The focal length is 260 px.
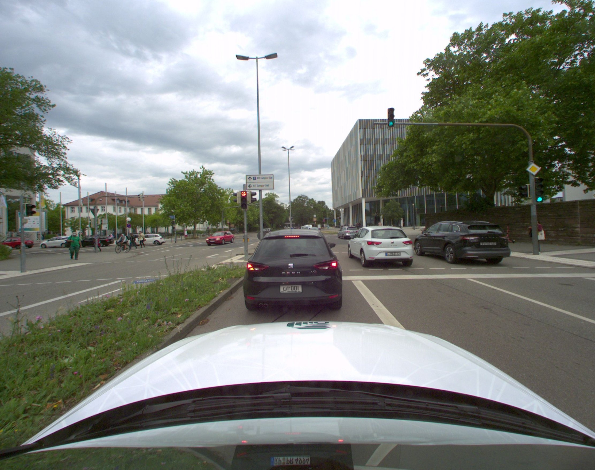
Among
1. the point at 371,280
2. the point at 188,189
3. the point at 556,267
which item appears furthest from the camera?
the point at 188,189

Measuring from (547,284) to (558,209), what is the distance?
1143 cm

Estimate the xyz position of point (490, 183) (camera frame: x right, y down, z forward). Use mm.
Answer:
(16676, -4432, 21769)

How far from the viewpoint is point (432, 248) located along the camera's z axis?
36.4 feet

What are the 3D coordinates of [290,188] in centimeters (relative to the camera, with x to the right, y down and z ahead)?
(-119, -765, 4244)

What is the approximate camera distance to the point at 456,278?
698cm

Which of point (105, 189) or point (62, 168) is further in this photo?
point (105, 189)

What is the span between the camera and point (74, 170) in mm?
26003

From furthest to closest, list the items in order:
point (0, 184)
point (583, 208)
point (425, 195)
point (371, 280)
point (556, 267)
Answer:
point (425, 195), point (0, 184), point (583, 208), point (556, 267), point (371, 280)

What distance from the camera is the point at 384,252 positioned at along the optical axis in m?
8.06

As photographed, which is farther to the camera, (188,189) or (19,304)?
(188,189)

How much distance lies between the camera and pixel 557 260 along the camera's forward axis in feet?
31.9

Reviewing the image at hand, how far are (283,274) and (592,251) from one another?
564 inches

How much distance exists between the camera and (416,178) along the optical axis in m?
23.4

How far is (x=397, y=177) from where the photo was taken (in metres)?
20.8

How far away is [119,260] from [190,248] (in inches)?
329

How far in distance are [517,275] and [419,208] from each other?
63728 millimetres

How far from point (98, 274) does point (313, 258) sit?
1071cm

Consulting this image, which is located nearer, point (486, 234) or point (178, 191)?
point (486, 234)

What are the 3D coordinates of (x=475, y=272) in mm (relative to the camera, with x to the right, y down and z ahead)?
(5371, 1104, 7717)

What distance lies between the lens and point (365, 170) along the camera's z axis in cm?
6499

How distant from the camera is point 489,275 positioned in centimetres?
724

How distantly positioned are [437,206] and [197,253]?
5973 cm
